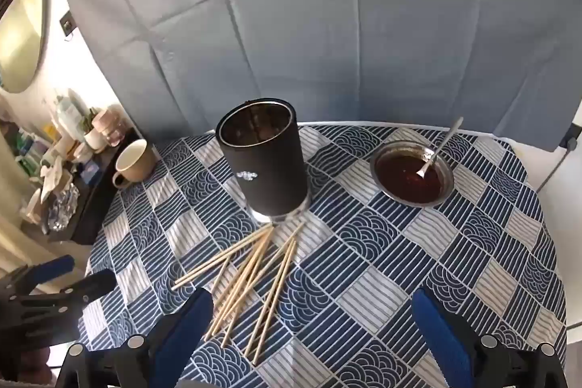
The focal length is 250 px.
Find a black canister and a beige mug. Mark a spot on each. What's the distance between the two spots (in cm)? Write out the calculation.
Black canister: pixel (272, 164), depth ≈ 29.9 cm
Beige mug: pixel (136, 162), depth ≈ 44.5 cm
Difference in the image plane ≈ 34.7 cm
Depth difference = 44.5 − 29.9 = 14.6 cm
Straight-line distance = √(difference in the image plane² + depth difference²) = √(34.7² + 14.6²) = 37.6 cm
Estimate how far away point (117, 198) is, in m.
0.480
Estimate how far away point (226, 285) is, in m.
0.354
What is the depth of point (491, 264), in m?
0.316
